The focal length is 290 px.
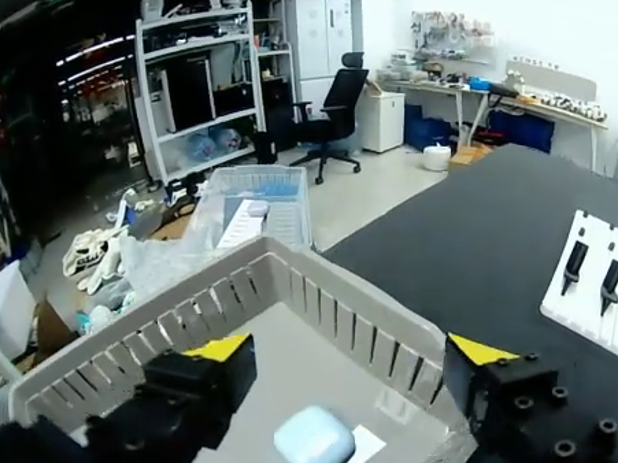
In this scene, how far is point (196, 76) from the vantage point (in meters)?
2.365

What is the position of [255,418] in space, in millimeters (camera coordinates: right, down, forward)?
(-50, 152, 200)

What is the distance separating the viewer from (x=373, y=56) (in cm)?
316.2

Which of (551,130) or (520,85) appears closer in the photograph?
(551,130)

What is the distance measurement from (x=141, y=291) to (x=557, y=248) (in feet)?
2.670

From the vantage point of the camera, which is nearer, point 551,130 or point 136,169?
point 551,130

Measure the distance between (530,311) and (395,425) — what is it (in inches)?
7.52

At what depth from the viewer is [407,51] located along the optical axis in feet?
10.243

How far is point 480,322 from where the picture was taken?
0.242m

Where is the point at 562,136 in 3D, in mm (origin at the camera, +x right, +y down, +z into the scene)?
(2542, -1006, 1982)

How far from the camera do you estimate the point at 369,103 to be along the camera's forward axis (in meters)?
2.653

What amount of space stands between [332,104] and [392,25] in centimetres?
204.2

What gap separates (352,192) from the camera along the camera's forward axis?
2.224m

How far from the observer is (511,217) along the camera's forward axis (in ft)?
1.253

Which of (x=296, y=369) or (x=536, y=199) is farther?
(x=536, y=199)

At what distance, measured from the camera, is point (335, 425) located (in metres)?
0.168

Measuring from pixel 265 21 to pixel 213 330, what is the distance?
3.476 metres

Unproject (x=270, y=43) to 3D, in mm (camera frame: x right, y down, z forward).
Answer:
(-512, -2113, 2757)

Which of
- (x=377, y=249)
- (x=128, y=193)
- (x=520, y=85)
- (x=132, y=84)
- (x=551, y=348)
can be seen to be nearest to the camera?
(x=551, y=348)

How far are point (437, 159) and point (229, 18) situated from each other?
8.629ft

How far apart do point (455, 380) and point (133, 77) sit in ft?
11.590

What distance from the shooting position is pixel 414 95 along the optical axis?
321.2 centimetres

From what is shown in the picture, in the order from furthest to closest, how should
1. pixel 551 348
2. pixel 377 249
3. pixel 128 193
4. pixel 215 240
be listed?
pixel 128 193
pixel 215 240
pixel 377 249
pixel 551 348
